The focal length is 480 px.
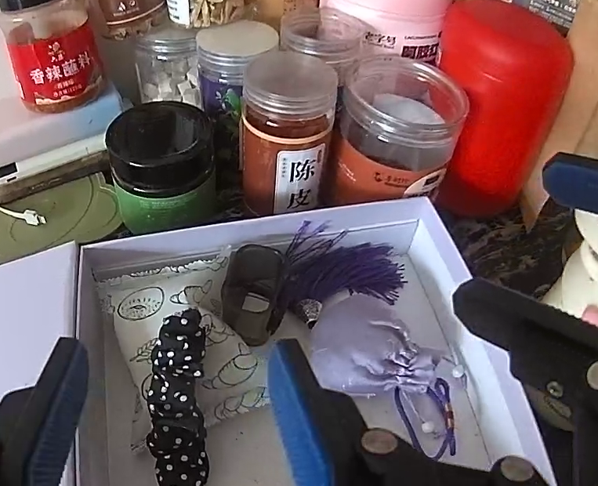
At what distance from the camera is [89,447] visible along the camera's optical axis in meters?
0.206

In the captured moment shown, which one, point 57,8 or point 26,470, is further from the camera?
point 57,8

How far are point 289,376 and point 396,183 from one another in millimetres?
227

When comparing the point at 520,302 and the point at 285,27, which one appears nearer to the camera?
the point at 520,302

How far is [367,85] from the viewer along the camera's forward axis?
0.303 meters

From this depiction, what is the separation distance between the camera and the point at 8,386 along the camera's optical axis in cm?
20.6

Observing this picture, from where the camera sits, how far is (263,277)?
0.973 ft

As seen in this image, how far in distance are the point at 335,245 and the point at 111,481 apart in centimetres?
20.2

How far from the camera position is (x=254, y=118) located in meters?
0.289

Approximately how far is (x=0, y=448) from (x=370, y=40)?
34.4 centimetres

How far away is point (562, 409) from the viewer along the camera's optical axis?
0.820ft

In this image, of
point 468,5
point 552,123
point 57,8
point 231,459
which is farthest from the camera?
point 552,123

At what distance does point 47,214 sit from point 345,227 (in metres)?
0.231

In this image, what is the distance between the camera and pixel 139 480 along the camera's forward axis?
0.761 ft

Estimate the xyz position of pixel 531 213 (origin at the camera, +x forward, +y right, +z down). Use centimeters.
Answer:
(38.1, 20.3, -2.2)

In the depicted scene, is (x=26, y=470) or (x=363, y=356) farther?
(x=363, y=356)

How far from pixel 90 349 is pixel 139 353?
29 millimetres

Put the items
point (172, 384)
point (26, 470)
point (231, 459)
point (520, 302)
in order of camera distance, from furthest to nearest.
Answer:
1. point (231, 459)
2. point (172, 384)
3. point (520, 302)
4. point (26, 470)

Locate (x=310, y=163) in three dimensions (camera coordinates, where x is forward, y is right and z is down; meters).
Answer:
(0.310, 0.008, -0.051)

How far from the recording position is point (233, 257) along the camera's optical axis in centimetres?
28.3

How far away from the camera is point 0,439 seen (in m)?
0.070

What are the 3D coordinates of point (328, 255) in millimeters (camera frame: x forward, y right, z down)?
(323, 20, 8)

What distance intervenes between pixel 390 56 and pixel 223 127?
5.32 inches
